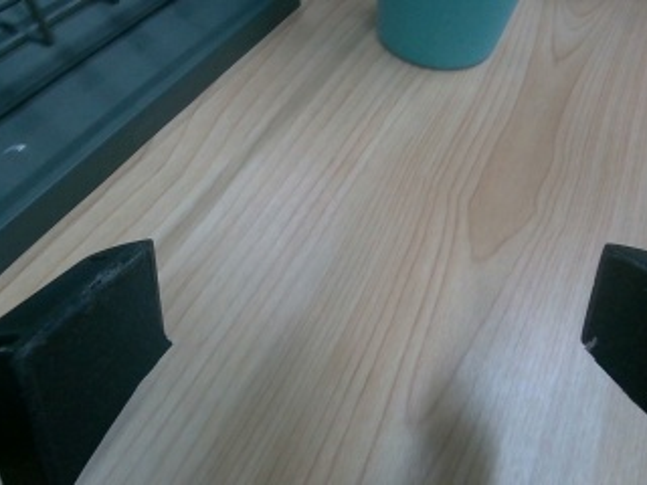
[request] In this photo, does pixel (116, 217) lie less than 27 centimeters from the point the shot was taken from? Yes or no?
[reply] yes
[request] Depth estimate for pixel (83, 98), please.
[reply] 16.0 centimeters
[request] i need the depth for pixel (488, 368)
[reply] 12.7 centimeters
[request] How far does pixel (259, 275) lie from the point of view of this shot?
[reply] 14.2 centimeters
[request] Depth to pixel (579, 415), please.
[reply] 12.0 centimeters
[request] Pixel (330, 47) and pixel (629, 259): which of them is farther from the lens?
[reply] pixel (330, 47)
